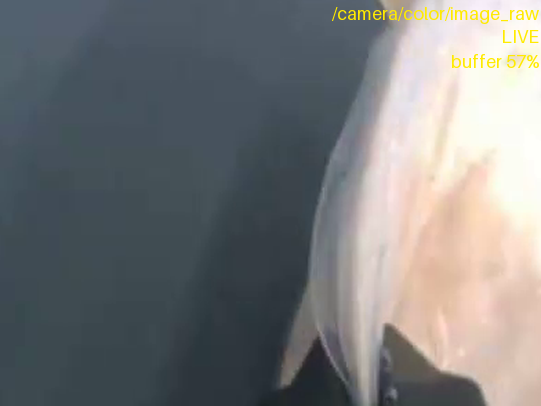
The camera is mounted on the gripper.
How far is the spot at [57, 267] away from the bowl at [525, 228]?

Approximately 0.131 metres

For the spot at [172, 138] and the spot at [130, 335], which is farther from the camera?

The spot at [172, 138]

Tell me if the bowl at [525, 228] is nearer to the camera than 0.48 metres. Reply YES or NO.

YES

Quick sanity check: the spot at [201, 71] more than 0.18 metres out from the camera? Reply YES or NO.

YES

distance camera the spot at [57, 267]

Approximately 0.170 metres

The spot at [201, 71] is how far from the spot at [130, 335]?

Approximately 0.084 metres

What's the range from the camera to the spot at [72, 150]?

Approximately 0.185 metres

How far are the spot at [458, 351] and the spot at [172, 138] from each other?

Approximately 0.100 metres

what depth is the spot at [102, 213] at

Approximately 0.187 metres

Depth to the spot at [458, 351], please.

Approximately 0.189 metres

